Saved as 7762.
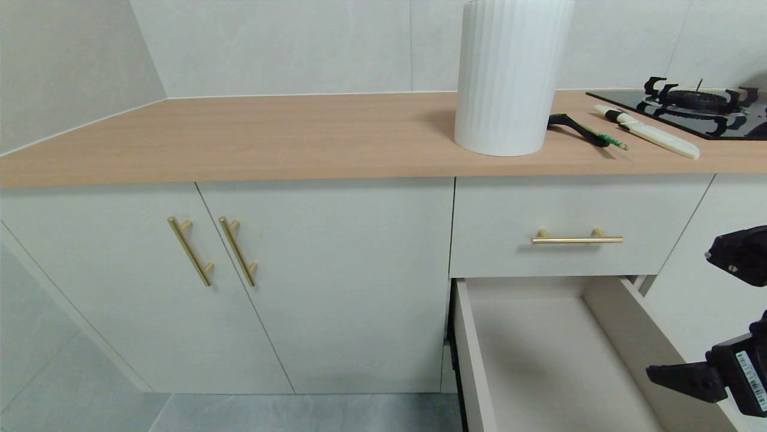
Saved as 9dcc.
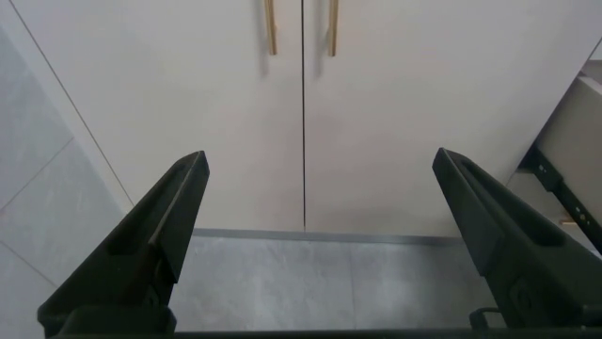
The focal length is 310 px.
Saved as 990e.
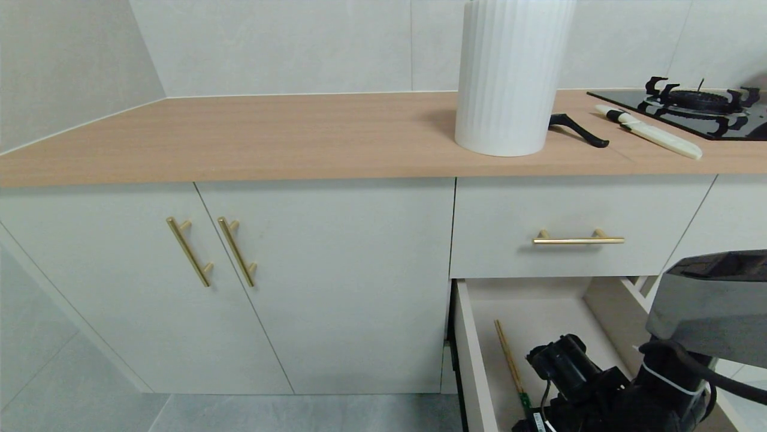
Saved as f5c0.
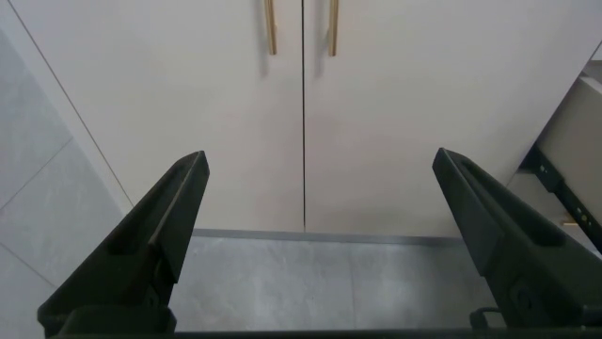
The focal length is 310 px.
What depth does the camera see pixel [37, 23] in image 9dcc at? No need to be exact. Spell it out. Forty-two centimetres
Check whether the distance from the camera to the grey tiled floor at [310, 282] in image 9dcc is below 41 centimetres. No
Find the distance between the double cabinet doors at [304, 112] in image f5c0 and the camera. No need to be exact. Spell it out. Forty-nine centimetres
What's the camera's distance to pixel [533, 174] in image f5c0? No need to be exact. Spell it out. Fifty-five centimetres
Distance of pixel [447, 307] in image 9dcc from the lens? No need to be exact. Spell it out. Sixty-nine centimetres
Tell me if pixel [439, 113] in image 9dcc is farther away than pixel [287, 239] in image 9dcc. No
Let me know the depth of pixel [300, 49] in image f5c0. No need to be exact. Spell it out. Forty-one centimetres
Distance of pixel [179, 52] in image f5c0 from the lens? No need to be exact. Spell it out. Forty-three centimetres
